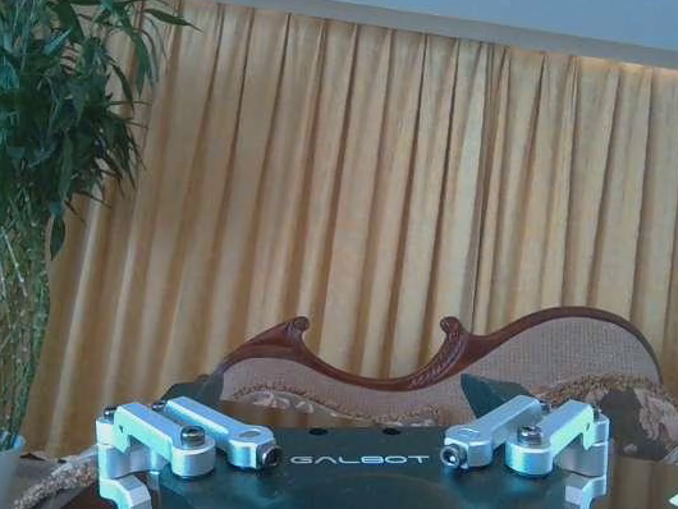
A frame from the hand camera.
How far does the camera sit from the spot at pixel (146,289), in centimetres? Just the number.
233.7

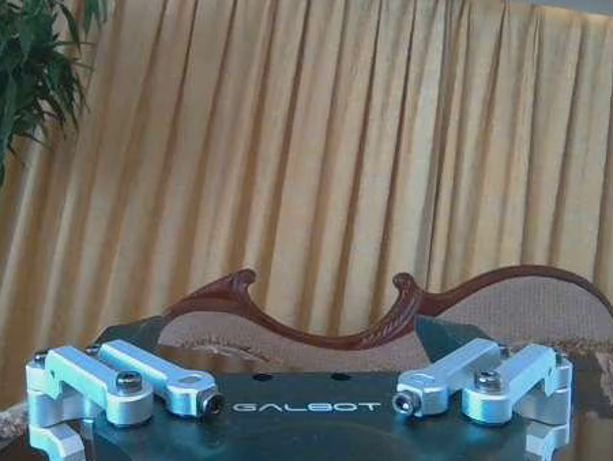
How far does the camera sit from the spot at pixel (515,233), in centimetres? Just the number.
254.1

